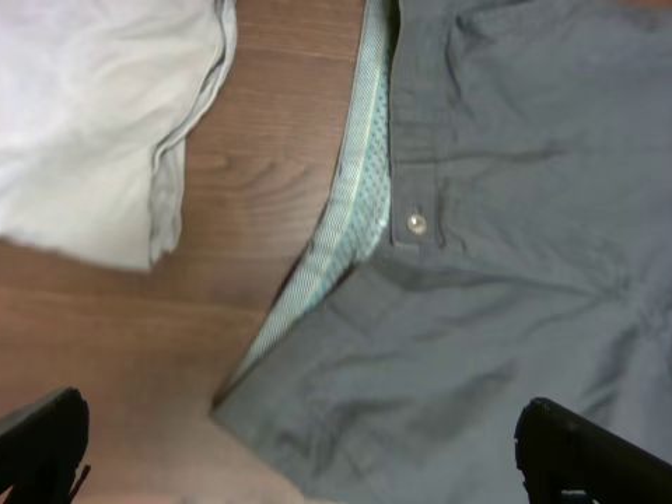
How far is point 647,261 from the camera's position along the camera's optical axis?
416 millimetres

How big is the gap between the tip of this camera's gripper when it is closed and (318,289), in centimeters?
28.3

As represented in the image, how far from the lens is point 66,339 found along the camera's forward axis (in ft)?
1.152

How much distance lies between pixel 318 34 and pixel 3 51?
232 mm

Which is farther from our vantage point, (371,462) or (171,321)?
(371,462)

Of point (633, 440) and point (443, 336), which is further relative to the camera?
point (633, 440)

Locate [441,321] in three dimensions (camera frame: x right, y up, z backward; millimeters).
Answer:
(89, -59, -393)

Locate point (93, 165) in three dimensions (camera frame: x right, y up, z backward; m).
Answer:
(-0.170, 0.060, -0.306)

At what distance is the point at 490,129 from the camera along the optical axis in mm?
394

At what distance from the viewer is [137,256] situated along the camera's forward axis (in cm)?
31.8

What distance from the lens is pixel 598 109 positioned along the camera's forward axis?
1.335ft

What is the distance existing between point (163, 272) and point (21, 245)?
4.47 inches

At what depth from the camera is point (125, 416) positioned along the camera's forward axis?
35.9cm

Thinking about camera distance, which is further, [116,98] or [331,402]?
[331,402]

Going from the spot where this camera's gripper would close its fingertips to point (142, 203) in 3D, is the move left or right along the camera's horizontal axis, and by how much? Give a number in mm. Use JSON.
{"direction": "left", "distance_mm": 129}

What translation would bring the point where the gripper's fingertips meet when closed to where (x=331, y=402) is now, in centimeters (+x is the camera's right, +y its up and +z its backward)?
(0.3, -9.2, -28.7)

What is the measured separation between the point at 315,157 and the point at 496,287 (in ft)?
0.621

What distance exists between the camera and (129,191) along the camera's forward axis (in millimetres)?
308

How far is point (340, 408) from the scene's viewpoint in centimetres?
38.3

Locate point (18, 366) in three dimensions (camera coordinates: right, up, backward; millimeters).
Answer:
(-255, -92, -346)

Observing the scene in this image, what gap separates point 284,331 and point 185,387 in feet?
0.306

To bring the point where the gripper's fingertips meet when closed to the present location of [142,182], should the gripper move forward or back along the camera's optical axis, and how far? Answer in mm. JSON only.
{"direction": "forward", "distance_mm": 214}

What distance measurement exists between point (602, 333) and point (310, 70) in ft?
1.114

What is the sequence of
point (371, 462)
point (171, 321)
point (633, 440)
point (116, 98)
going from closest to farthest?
1. point (116, 98)
2. point (171, 321)
3. point (371, 462)
4. point (633, 440)

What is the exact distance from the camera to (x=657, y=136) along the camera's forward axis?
0.415 metres

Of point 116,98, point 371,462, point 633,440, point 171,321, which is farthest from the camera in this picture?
point 633,440

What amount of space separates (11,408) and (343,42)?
0.402 m
